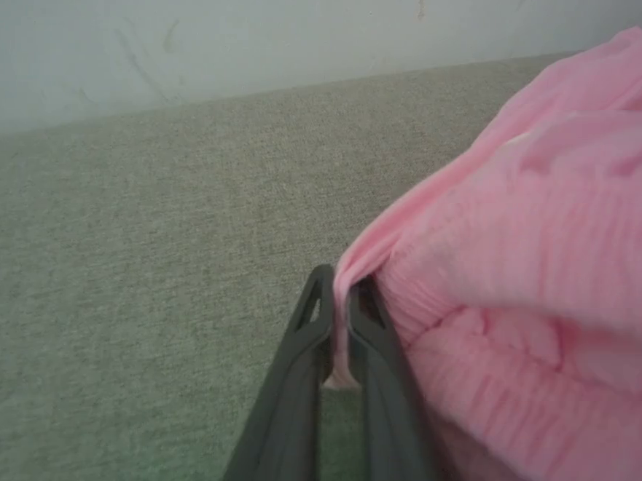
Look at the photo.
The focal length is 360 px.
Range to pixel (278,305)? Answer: 11.8 cm
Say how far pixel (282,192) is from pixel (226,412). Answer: 8.4 cm
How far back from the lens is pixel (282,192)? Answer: 15.1 cm
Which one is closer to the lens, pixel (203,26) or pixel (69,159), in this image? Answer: pixel (69,159)
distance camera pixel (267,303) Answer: 11.9 cm
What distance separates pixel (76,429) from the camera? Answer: 10.5 cm
